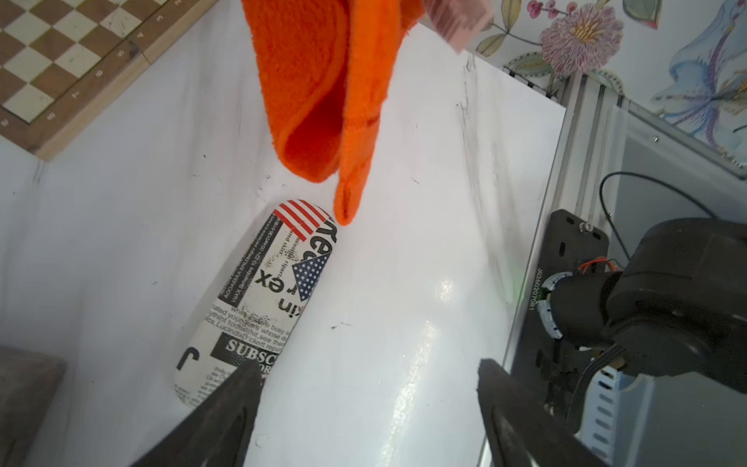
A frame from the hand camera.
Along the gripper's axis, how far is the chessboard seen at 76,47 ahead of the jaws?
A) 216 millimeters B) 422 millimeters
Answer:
A) 216 millimeters
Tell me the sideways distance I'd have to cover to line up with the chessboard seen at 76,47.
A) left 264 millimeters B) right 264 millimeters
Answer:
A) left 264 millimeters
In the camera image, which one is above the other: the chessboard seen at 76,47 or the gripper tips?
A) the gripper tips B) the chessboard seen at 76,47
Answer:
B) the chessboard seen at 76,47
